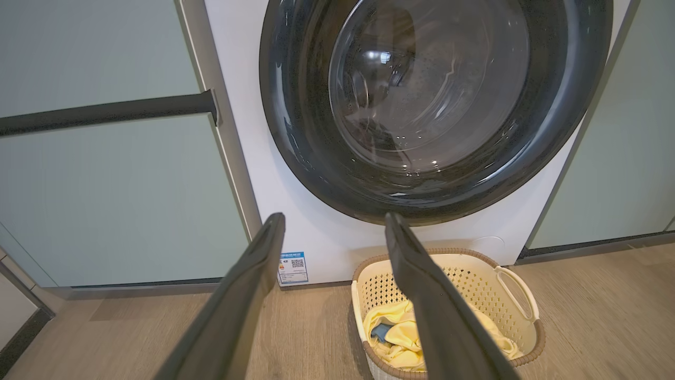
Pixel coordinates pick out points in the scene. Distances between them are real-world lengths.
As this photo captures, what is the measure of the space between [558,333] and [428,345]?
27.33 inches

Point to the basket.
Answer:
[474,269]

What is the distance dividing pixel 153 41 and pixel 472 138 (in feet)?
1.68

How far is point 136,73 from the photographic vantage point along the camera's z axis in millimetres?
355

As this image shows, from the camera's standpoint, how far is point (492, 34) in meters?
0.36

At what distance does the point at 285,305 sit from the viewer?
24.98 inches

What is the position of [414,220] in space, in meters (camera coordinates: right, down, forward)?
(0.143, 0.065, 0.476)

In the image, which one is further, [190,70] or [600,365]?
[600,365]

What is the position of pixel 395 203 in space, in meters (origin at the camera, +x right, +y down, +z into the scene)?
(0.104, 0.033, 0.459)

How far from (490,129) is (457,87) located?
94mm

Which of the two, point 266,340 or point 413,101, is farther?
point 266,340

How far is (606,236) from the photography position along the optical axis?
0.61 meters

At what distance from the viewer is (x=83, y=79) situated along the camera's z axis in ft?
1.16

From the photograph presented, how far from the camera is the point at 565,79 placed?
0.35 meters

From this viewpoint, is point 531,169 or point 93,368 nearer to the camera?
point 531,169

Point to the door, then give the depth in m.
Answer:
(296, 132), 0.386 m

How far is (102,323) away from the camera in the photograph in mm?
630

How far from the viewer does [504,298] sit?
18.47 inches

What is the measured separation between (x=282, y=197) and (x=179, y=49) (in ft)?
0.90
